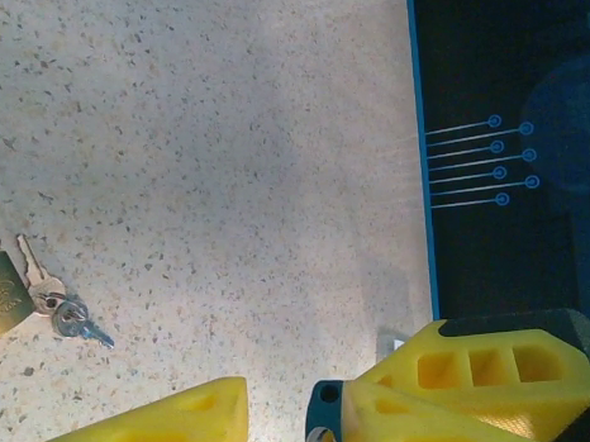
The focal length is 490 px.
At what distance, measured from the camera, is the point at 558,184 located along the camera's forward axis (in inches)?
25.16

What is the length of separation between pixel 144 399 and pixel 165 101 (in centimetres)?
14.8

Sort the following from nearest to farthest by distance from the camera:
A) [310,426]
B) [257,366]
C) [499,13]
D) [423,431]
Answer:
[423,431] < [310,426] < [257,366] < [499,13]

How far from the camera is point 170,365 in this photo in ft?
0.785

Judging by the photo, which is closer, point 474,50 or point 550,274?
point 550,274

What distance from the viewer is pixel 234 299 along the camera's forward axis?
28.9cm

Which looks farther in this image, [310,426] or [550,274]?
[550,274]

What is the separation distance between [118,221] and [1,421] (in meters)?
0.091

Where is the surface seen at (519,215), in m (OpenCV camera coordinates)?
(0.299, -0.007, 0.660)

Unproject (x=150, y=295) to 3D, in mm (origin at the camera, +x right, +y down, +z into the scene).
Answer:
(-69, 36, 234)

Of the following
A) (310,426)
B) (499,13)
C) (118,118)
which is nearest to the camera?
(310,426)

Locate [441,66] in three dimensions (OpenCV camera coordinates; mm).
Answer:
(217, -229, 734)

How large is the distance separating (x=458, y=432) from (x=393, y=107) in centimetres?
55.3

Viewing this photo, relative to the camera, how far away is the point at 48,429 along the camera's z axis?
18.3cm

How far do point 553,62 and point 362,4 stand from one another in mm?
296

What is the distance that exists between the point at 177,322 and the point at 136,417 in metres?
0.179

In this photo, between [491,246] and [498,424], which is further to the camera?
[491,246]

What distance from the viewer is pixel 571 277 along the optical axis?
0.621m

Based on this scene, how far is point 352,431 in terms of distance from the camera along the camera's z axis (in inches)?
2.88

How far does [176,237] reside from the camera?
0.831 ft

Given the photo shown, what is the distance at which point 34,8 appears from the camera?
0.645 ft

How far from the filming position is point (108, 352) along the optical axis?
210 mm

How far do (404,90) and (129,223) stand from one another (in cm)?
49.4
